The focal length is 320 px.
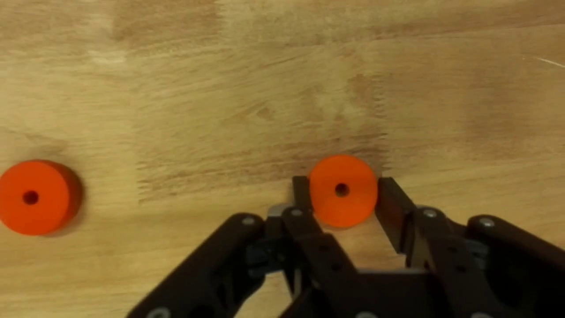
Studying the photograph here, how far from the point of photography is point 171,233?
169mm

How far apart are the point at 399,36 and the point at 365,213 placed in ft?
0.327

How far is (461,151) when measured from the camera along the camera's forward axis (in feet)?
0.594

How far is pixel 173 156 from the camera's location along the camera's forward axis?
0.170 metres

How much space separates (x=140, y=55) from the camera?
17.0 centimetres

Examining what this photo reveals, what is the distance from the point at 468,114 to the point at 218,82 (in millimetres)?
140

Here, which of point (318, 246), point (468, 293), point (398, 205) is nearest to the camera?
point (468, 293)

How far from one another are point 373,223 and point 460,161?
6.0cm

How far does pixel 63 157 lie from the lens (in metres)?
0.166

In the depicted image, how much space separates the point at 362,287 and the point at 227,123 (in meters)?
0.118

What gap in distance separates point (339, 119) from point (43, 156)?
0.509ft

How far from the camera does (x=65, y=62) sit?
168mm

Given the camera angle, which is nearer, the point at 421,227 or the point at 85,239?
the point at 421,227

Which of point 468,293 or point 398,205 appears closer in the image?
point 468,293

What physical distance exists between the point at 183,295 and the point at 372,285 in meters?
0.050

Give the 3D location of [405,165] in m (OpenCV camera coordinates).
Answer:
(0.067, 0.003, 0.179)

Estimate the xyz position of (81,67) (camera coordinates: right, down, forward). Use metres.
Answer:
(-0.105, -0.048, 0.168)

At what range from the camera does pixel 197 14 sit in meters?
0.173

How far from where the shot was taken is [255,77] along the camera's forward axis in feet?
0.572

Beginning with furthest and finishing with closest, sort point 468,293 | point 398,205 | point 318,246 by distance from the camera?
point 398,205 → point 318,246 → point 468,293

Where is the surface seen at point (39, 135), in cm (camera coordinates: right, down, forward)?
(-12.5, -1.3, 16.6)

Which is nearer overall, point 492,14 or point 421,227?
point 421,227

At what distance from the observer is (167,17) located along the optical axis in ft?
0.564
